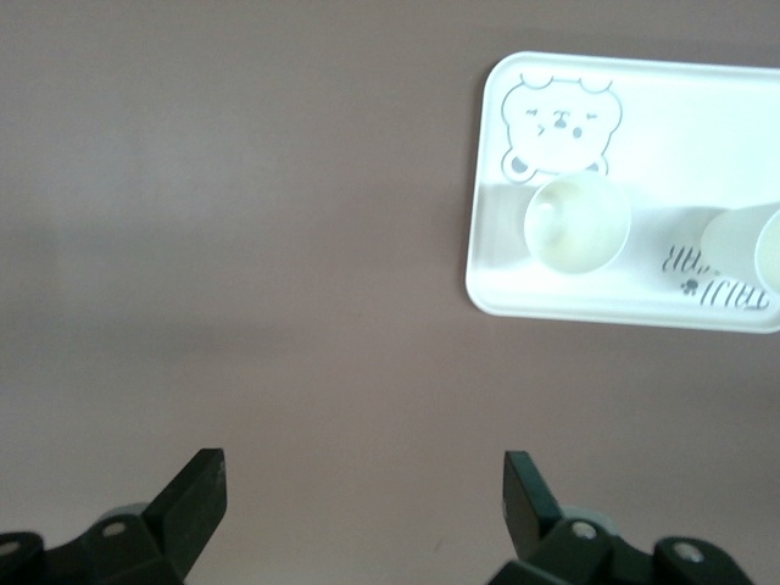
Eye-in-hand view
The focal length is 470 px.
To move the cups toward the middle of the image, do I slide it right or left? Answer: Left.
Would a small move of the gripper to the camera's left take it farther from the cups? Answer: Yes.
